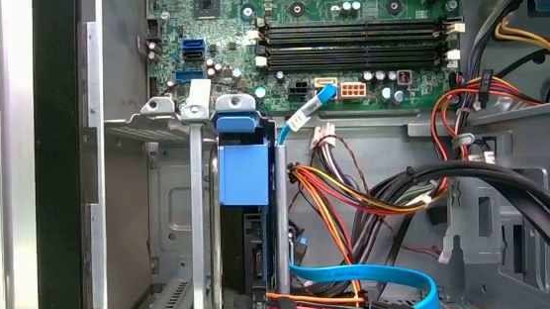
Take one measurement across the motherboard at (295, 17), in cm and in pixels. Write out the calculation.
Real size ≈ 23.9 cm
Opposite edges: (148, 17), (458, 17)
Size in pixels = 458 − 148 = 310 px
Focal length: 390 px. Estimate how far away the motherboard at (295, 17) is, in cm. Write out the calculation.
Distance = focal length × real size / size in pixels = 390 × 23.9 / 310 = 30.1 cm
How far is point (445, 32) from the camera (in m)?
0.290
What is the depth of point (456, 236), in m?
0.264
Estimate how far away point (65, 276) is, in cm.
16.0
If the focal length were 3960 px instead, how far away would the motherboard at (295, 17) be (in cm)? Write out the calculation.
Distance = focal length × real size / size in pixels = 3960 × 23.9 / 310 = 305.3 cm
